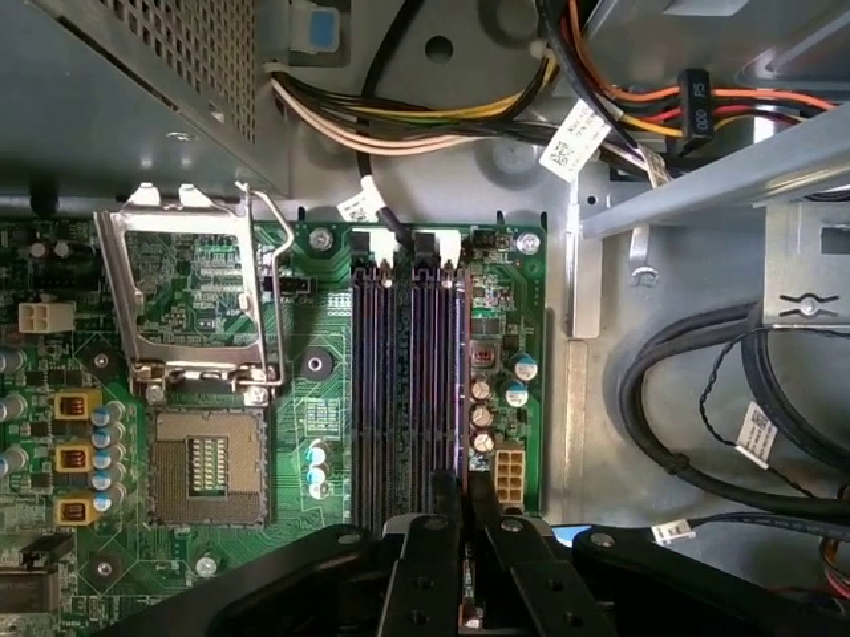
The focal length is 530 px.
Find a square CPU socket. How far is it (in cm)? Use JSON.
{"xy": [207, 454], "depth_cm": 18.3}
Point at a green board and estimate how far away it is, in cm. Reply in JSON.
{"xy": [187, 275], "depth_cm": 18.0}
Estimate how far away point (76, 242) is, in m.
0.178
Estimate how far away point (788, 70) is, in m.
0.163
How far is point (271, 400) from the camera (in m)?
0.183
